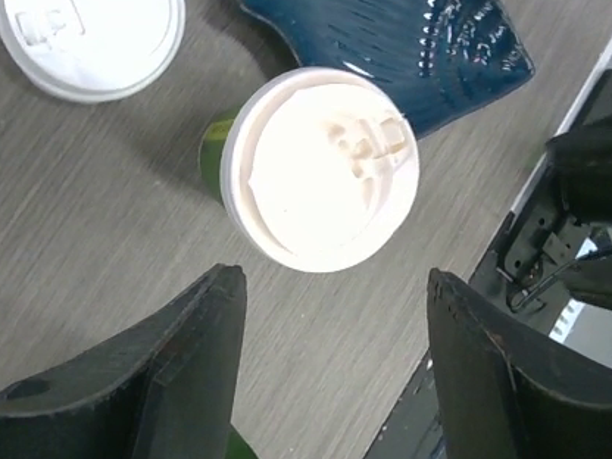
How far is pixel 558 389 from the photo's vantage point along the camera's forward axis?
69mm

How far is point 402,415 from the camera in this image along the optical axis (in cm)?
43.3

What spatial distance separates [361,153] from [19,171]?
176mm

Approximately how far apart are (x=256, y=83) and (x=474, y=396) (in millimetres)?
277

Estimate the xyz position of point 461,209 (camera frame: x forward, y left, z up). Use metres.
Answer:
(0.424, -0.116, 0.015)

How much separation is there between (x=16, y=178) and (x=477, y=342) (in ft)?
0.898

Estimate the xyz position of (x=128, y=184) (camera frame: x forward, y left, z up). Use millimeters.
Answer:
(325, 97, 25)

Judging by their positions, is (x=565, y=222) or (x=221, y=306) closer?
(x=221, y=306)

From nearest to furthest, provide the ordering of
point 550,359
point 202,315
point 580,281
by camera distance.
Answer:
point 550,359 < point 202,315 < point 580,281

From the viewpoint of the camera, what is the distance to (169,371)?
8.9cm

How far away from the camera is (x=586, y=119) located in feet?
1.485

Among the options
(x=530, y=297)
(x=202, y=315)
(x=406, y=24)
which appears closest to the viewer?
(x=202, y=315)

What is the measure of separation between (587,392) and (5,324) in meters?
0.310

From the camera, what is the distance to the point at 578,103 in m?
0.458

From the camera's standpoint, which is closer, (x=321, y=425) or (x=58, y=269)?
(x=58, y=269)

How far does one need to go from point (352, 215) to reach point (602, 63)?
0.336 metres

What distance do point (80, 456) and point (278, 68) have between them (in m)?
0.312

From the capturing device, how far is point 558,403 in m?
0.062

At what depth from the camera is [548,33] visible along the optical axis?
43.2 centimetres

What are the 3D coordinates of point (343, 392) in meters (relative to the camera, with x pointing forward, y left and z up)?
(0.407, -0.027, -0.113)

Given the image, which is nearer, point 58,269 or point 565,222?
point 58,269

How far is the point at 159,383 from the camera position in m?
0.085

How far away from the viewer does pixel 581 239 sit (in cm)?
46.9
